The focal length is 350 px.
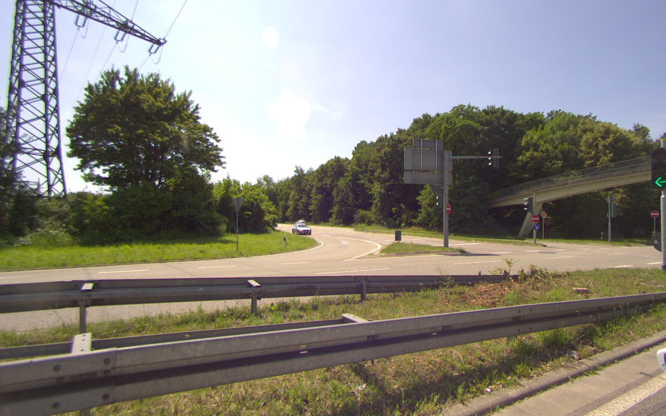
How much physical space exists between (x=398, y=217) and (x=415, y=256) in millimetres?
46739

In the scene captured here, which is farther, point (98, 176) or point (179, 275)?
point (98, 176)

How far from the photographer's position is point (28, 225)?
18.5 metres

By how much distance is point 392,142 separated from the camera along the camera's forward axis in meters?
64.0

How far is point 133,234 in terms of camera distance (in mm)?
20058

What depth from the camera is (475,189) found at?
48.4 meters

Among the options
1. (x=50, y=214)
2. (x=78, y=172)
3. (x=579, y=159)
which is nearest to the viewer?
(x=50, y=214)

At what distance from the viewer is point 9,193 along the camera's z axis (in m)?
19.6

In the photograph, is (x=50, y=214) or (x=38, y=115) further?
(x=38, y=115)

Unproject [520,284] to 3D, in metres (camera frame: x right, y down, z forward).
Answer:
(3.72, 1.46, 6.93)

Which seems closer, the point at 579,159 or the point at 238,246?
the point at 238,246

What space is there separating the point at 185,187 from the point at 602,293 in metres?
27.1

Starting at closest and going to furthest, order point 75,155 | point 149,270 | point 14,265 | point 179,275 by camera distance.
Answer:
point 179,275, point 149,270, point 14,265, point 75,155

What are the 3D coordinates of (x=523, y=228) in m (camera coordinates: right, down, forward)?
(24.63, 2.61, 45.16)

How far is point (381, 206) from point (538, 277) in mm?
60288

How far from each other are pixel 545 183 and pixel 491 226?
9.74 metres

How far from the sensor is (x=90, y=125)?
79.0 ft

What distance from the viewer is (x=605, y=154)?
1832 inches

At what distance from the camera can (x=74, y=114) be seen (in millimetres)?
23881

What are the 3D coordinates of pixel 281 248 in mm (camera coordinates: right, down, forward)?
(-3163, 2381, 21416)

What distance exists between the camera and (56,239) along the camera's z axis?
1747cm

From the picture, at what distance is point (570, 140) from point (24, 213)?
6118cm

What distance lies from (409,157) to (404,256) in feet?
23.5
